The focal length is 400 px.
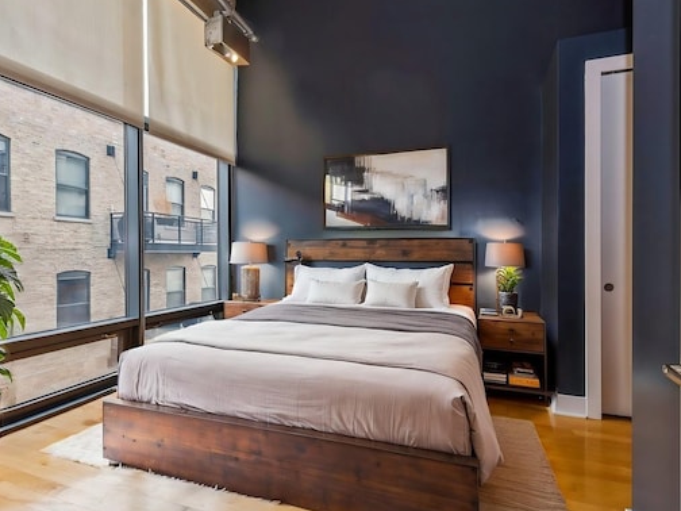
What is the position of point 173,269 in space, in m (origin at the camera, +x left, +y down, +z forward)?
(1.74, 0.15, 4.13)

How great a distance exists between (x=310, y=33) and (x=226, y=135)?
1.49 meters

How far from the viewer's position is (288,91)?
4.62m

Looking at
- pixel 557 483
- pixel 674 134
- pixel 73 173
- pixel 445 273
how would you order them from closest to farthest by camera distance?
1. pixel 674 134
2. pixel 557 483
3. pixel 73 173
4. pixel 445 273

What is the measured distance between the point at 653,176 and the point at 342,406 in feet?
4.93

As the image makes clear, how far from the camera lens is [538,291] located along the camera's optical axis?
3.73 m

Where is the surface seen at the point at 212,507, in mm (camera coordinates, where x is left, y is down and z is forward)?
(596, 1169, 1868)

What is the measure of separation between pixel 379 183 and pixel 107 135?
2554mm

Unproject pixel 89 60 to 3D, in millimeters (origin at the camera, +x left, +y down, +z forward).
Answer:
(1871, -1455, 2917)

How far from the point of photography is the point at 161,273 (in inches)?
155

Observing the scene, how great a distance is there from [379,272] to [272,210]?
1.60 metres

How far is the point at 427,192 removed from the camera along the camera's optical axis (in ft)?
13.3

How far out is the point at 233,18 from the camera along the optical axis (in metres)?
3.88

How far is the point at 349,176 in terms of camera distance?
433 centimetres

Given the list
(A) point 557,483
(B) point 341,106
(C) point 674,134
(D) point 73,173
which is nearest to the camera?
(C) point 674,134

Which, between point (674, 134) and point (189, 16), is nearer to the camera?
point (674, 134)

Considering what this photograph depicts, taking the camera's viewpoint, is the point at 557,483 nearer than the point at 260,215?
Yes

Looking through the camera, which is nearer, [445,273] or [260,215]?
[445,273]

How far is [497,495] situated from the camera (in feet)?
6.68

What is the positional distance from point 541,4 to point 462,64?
0.78 meters

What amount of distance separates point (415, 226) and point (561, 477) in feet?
7.94

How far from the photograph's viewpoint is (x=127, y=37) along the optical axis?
3.28 meters

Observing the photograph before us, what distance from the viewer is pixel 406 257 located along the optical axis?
4.06m
